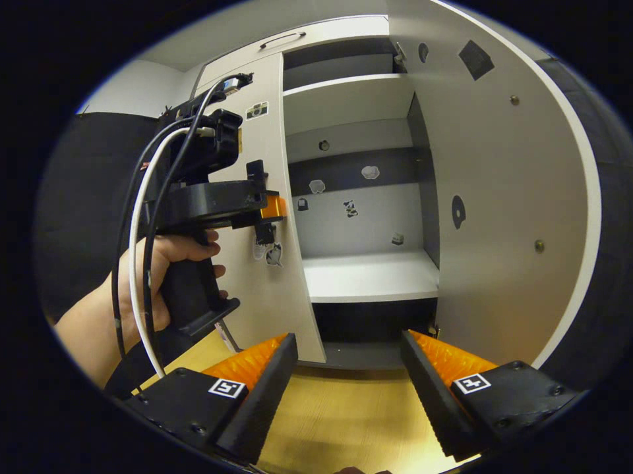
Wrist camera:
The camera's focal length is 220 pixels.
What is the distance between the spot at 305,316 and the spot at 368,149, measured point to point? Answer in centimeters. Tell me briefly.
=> Around 51.6 cm.
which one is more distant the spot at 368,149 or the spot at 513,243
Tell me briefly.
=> The spot at 368,149, by depth.
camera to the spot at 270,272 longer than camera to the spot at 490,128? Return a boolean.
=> True
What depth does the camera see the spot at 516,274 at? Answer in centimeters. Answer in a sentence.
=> I'd say 8.9 cm.
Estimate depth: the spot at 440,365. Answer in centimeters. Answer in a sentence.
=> Its depth is about 7.9 cm.
